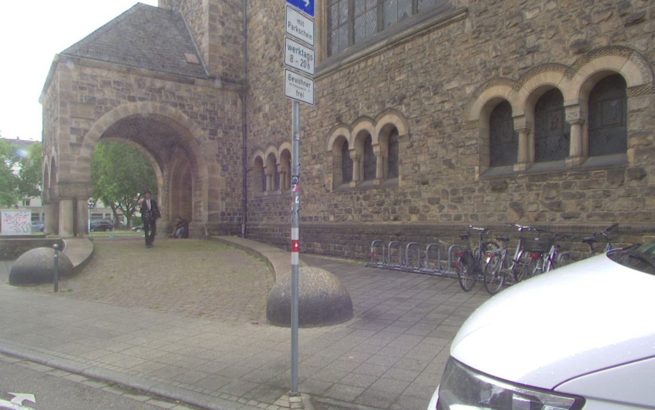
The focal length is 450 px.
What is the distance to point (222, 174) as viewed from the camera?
1860 centimetres

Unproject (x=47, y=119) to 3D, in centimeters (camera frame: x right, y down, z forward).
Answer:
(-1218, -358, 1901)

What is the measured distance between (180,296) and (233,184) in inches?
434

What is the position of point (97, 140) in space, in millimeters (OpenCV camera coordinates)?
(-8255, -2214, 15727)

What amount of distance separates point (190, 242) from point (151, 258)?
435 cm

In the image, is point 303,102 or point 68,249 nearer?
point 303,102

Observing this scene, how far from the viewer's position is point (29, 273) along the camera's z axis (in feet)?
30.6

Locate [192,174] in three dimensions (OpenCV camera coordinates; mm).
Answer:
(-6715, -1450, 21941)

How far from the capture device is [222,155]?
18634 millimetres

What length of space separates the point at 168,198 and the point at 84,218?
23.1 ft

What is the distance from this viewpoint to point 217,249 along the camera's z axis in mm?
15164

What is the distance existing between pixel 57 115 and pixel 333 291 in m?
14.3

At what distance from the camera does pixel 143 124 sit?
1964 cm

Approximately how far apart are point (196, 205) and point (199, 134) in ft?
9.95

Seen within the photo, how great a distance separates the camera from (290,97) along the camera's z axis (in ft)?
11.6

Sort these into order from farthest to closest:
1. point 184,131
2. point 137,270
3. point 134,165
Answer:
point 134,165
point 184,131
point 137,270

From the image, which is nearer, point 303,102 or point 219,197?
point 303,102

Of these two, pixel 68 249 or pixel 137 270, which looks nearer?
pixel 137 270

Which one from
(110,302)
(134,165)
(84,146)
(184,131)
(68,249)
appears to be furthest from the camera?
(134,165)

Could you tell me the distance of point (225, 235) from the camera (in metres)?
18.5

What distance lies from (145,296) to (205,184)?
1076 cm

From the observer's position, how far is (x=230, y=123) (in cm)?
1892

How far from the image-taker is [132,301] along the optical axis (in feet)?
25.9
